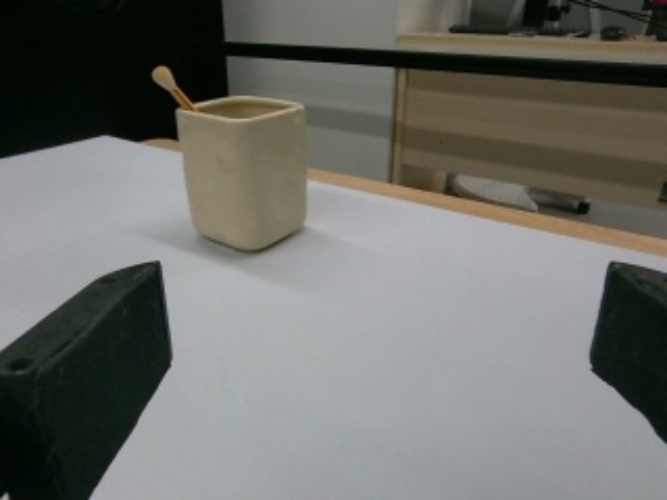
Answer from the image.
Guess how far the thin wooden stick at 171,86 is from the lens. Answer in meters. 0.332
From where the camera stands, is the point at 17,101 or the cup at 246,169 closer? cup at 246,169
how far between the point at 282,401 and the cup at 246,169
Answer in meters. 0.170
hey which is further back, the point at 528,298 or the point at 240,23 point at 240,23
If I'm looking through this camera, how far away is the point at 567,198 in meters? 2.033
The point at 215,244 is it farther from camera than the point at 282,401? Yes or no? yes
